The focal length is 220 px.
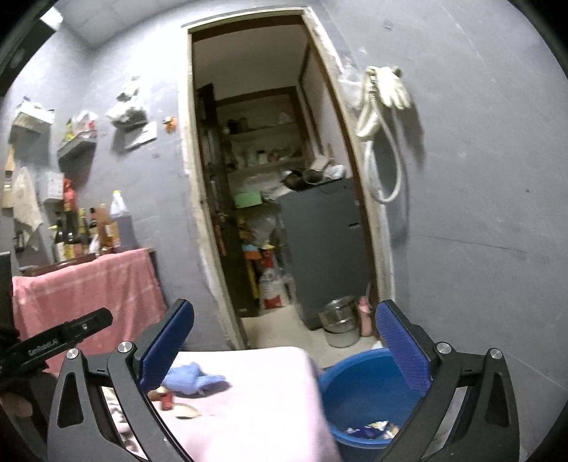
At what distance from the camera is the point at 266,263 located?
1.79 meters

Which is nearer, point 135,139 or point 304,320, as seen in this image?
point 135,139

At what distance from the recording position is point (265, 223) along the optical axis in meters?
2.03

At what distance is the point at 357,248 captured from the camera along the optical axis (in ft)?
4.11

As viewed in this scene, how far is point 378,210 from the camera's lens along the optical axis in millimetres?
847

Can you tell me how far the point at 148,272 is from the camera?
0.70 metres

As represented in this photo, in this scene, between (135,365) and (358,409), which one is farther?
(358,409)

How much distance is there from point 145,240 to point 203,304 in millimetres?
365

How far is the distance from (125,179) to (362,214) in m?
1.09

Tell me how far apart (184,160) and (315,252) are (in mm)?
836

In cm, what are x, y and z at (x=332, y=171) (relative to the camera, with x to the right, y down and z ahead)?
(35.7, -45.6, 146.6)

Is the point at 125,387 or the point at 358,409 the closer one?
the point at 125,387

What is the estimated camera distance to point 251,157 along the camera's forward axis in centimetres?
206.1

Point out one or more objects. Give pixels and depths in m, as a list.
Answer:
- blue bucket [358, 395]: 0.395 m

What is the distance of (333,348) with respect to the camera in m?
1.05

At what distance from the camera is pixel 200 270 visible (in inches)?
32.48

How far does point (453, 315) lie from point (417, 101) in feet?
2.48

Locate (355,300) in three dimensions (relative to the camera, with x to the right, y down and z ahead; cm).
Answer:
(38.6, 33.4, 105.8)
